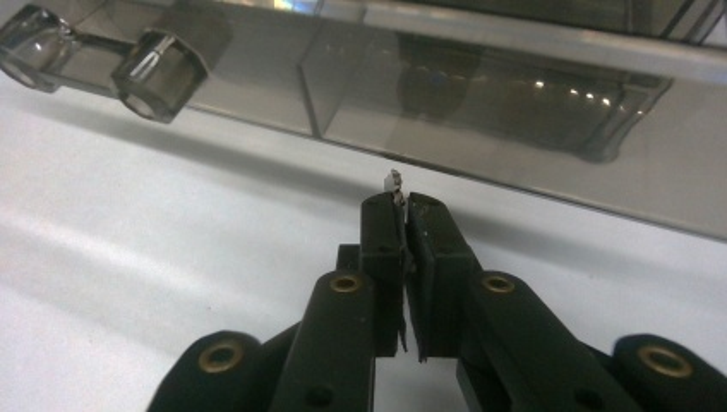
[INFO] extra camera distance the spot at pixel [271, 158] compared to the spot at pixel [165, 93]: 9.8 cm
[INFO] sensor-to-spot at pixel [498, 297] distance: 6.7 cm
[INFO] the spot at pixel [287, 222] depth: 13.9 cm
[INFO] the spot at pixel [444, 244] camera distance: 8.0 cm
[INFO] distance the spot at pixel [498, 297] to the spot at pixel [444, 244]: 1.7 cm
